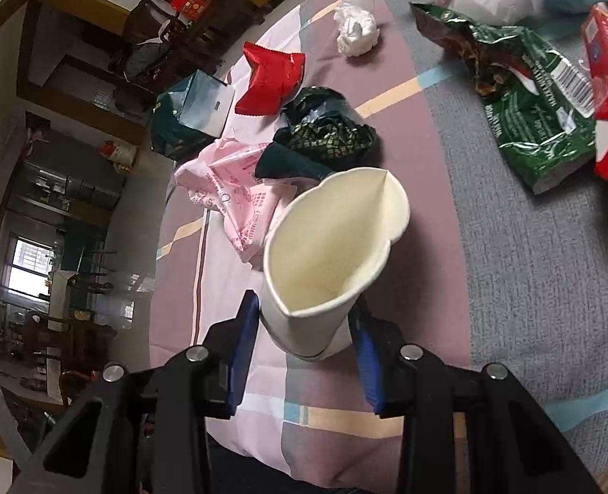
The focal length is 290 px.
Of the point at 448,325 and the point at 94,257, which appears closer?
the point at 448,325

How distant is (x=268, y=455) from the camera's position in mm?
183

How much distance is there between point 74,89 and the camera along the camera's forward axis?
300.2 centimetres

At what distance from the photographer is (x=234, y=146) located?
0.223 metres

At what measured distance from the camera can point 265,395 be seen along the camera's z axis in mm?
199

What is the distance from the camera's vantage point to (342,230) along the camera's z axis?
0.377 feet

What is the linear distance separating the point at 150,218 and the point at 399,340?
281.5cm

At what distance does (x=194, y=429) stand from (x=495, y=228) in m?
0.144

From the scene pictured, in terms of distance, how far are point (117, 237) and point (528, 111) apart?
13.746ft

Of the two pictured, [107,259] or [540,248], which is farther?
[107,259]

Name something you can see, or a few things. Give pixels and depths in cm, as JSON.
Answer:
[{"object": "striped cloth", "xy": [501, 277], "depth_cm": 11.4}, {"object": "red snack bag", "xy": [273, 77], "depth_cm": 25.2}, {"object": "pink plastic bag", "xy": [235, 187], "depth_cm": 20.3}, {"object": "dark green wrapper", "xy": [325, 134], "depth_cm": 16.7}, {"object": "squashed white paper cup", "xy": [330, 258], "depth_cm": 11.3}, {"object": "white tissue ball", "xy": [356, 30], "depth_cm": 18.4}]

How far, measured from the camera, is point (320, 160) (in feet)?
0.552

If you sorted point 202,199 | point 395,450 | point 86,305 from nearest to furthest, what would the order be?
point 395,450
point 202,199
point 86,305

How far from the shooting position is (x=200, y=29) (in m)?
1.735

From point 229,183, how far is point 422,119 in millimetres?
140

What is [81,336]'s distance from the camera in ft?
7.812

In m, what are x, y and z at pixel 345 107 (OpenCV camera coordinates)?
(0.027, -0.088, 0.170)

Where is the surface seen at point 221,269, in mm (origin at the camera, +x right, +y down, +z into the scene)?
(-80, 23, 279)
